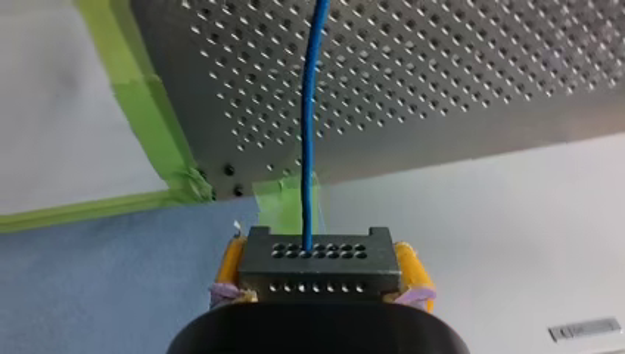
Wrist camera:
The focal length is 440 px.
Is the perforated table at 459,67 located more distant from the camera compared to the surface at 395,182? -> no
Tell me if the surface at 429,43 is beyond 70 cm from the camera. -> no
